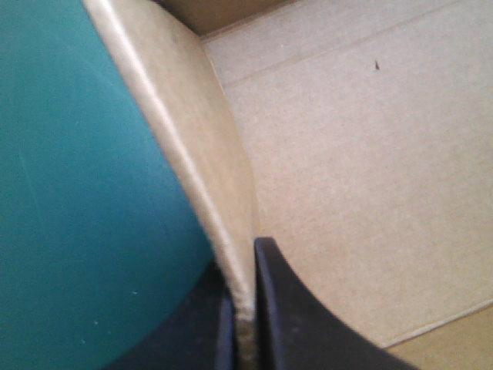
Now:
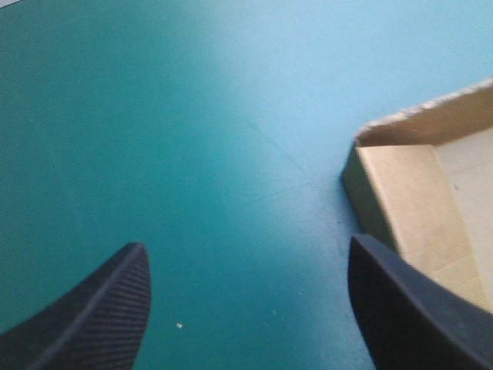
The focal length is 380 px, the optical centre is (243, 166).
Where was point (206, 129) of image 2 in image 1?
out of view
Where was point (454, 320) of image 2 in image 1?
on the gripper
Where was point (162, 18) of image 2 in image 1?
out of view
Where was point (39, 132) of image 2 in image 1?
out of view
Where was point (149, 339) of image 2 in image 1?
out of view
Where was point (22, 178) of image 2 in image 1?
out of view
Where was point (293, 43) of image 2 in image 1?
out of view
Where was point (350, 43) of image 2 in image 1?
out of view
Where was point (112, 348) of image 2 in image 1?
on the gripper
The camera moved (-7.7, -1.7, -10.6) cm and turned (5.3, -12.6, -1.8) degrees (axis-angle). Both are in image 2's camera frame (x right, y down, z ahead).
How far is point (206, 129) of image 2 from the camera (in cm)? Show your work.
Match in image 1: out of view, so can't triangulate
Estimated depth ≈ 40.8 cm
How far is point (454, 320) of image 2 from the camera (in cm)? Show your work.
Match in image 1: it moves with the camera, so can't triangulate
Estimated depth ≈ 7.1 cm
